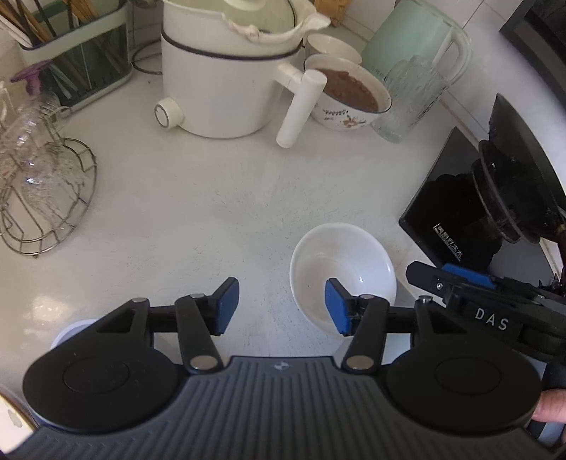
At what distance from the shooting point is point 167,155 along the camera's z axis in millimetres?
302

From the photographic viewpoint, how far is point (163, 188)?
284mm

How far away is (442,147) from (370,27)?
1.546ft

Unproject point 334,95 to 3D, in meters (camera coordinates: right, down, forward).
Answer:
(0.079, -0.196, 0.371)

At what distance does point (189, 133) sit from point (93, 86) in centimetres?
18.8

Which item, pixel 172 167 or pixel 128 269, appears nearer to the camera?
pixel 128 269

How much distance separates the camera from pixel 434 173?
435 millimetres

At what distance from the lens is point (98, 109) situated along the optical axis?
300 mm

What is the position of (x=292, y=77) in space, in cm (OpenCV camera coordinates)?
(1.0, -15.3, 25.1)

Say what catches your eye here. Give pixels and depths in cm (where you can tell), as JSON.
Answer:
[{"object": "smaller white bowl", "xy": [333, 44], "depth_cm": 44.8}, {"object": "glass jug", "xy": [417, 67]}, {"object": "white electric pot", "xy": [226, 71], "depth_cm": 23.2}, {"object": "empty white bowl", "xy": [340, 262], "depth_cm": 29.8}, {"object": "chopstick holder", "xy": [74, 46]}, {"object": "black cooktop", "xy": [460, 205], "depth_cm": 42.0}]

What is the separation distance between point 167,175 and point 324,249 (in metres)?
0.201

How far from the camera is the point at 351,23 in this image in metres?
0.666

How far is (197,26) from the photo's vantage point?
18.5 centimetres

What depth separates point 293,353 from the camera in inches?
9.78

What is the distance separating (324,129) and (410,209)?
7.15 inches

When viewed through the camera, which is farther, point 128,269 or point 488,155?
point 488,155

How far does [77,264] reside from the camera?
0.217m

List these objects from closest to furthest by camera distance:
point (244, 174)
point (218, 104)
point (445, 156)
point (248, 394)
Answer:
point (248, 394)
point (218, 104)
point (244, 174)
point (445, 156)
